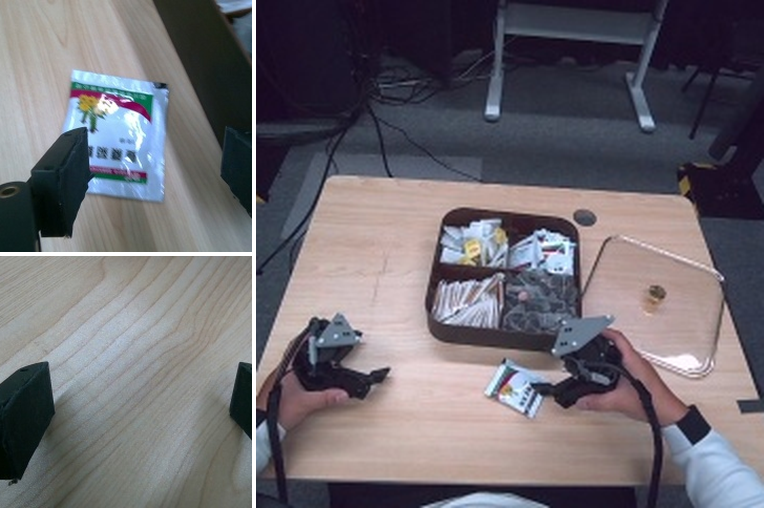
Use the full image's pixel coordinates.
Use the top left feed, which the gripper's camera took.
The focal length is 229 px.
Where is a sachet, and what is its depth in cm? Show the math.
Pixel: (117, 135)
Opposite edges: (109, 196), (123, 78)
Apparent span = √((123 - 109)² + (196 - 78)²) = 119 px
Real span ≈ 8.4 cm
Distance from the camera = focal length × real span / apparent span = 229 × 8.4 / 119 = 16.2 cm
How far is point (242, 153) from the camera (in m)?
0.083
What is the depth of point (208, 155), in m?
0.155
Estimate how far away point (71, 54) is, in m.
0.179
